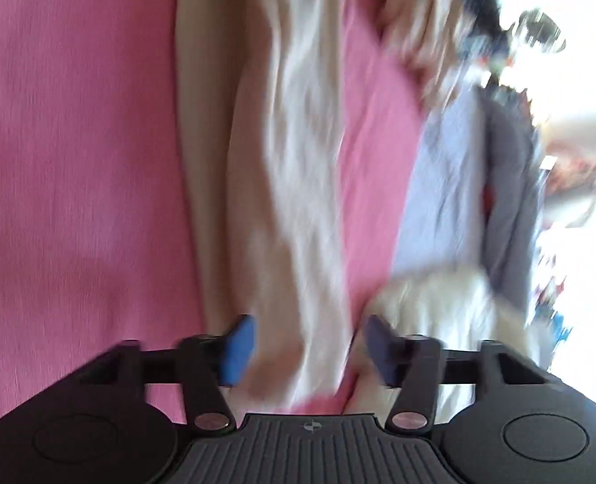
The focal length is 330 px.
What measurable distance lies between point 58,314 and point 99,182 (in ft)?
0.191

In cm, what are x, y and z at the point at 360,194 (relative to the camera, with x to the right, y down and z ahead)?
(5.6, -4.3, 29.9)

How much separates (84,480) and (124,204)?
0.121 metres

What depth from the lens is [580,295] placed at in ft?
6.643

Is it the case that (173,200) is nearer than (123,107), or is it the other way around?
(123,107)

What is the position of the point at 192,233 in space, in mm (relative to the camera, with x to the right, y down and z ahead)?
(-53, -4, 164)

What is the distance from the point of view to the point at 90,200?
0.399 feet

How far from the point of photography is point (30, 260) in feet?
0.330

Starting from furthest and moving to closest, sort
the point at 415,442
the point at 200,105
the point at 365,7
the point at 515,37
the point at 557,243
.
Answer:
the point at 557,243
the point at 515,37
the point at 365,7
the point at 200,105
the point at 415,442

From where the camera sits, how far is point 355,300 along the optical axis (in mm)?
300

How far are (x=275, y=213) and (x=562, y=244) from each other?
106.01 inches

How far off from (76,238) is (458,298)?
450 millimetres

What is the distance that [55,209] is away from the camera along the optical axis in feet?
0.358

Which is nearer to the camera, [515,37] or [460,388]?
[460,388]

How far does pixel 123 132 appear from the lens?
13.1 cm

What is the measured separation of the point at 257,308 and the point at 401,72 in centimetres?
35.5

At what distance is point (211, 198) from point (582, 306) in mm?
3042

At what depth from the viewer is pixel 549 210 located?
6.230ft

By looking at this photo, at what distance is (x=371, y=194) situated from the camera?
31.6 cm

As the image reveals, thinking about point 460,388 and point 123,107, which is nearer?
point 123,107

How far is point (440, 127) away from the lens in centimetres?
50.8

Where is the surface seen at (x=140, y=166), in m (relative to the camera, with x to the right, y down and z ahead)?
(-0.072, -0.035, 0.139)

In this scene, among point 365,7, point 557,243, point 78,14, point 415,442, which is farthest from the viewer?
point 557,243
